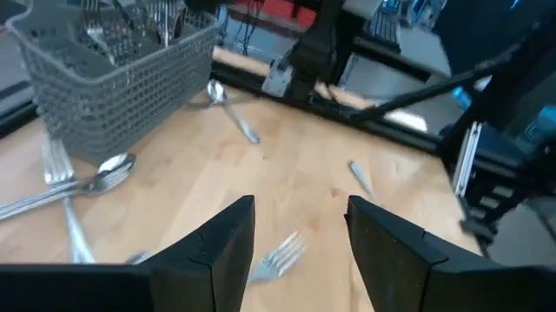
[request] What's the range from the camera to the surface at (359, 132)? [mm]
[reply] 647
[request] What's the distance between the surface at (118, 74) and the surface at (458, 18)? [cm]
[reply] 433.4
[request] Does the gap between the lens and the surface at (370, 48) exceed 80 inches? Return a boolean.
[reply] False
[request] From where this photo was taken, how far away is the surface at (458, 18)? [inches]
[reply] 138.0
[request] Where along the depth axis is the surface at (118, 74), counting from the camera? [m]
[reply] 0.328
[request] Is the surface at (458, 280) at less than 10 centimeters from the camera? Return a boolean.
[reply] True
